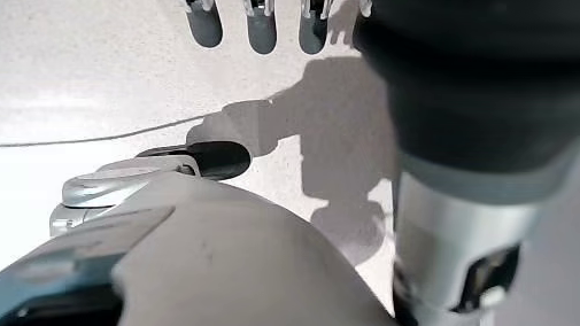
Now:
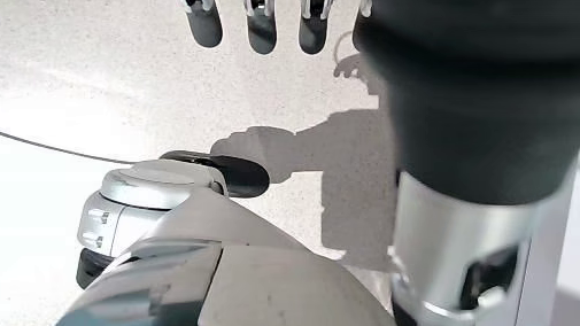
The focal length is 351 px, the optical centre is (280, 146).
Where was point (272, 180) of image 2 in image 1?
[254, 155]
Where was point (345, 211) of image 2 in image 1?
[332, 166]
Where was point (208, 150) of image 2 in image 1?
[181, 142]
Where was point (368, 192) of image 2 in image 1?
[349, 141]
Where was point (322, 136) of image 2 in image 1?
[291, 98]
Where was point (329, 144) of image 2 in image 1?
[300, 104]
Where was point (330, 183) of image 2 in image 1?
[310, 142]
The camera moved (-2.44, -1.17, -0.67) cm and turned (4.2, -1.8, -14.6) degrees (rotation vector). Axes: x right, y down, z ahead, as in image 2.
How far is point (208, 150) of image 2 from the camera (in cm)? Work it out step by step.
Same point in image 1: (181, 142)
Lens distortion: small
Without the rotation = (181, 142) rotated by (-4.2, 1.8, 14.6) degrees = (194, 144)
Parallax in x = 194 - 208 = -14 px
Pixels from centre = 194 - 280 = -86 px
Depth = (focal length · move right - pixels from centre · move ahead) / parallax = (351 · (-2.44) - (-86) · (-0.67)) / (-14) = (-856.44 - 57.62) / (-14) = -914.06 / (-14) = 65.3 cm
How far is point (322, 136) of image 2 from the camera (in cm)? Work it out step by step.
Same point in image 1: (291, 98)
Lens distortion: small
Without the rotation = (291, 98) rotated by (-4.2, 1.8, 14.6) degrees = (310, 129)
Parallax in x = 310 - 322 = -12 px
Pixels from centre = 310 - 280 = 30 px
Depth = (focal length · move right - pixels from centre · move ahead) / parallax = (351 · (-2.44) - 30 · (-0.67)) / (-12) = (-856.44 - (-20.1)) / (-12) = -836.34 / (-12) = 69.7 cm
